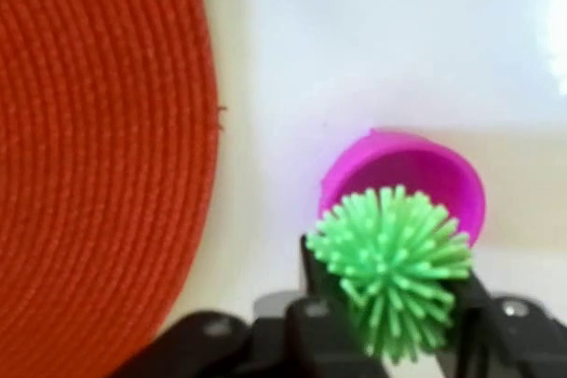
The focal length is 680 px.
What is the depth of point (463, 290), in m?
0.137
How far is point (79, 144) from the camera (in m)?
0.256
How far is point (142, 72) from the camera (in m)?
0.245
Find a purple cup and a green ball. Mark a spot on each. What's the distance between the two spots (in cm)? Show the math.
Purple cup: pixel (437, 179), depth ~ 25.1 cm
Green ball: pixel (395, 267), depth ~ 14.2 cm
Gap across the image ~ 4.4 cm
Depth gap = 25.1 - 14.2 = 10.9 cm
Straight-line distance = sqrt(gap across the image**2 + depth gap**2) = sqrt(4.4**2 + 10.9**2) = 11.8 cm
